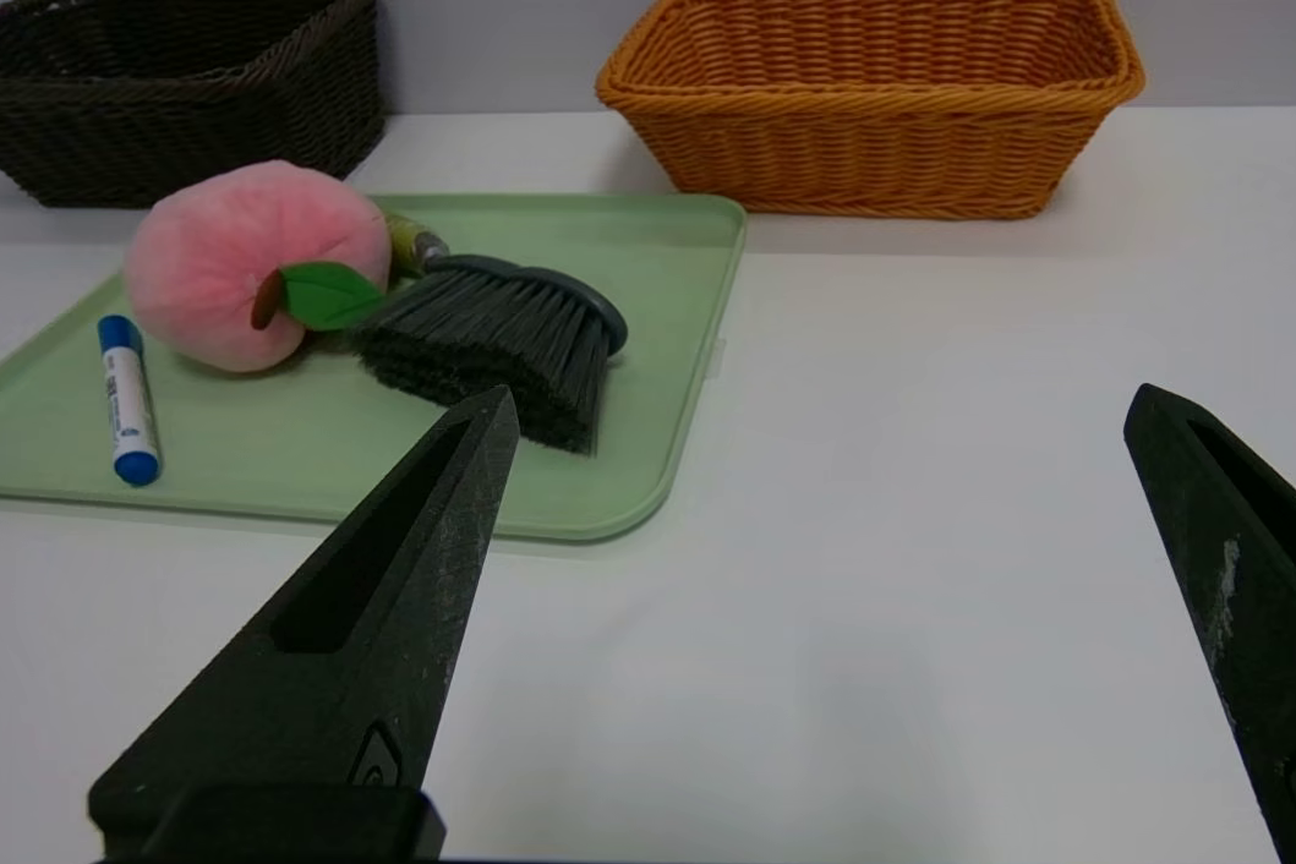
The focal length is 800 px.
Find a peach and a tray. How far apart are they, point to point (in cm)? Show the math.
Peach: pixel (255, 263), depth ≈ 37.7 cm
Tray: pixel (648, 405), depth ≈ 37.3 cm
Difference in the image plane ≈ 20.1 cm
Depth difference = 37.7 - 37.3 = 0.4 cm
Total distance = √(difference in the image plane² + depth difference²) = √(20.1² + 0.4²) = 20.1 cm
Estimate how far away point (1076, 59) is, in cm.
47.8
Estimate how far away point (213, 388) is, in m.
0.407
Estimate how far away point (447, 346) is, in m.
0.343
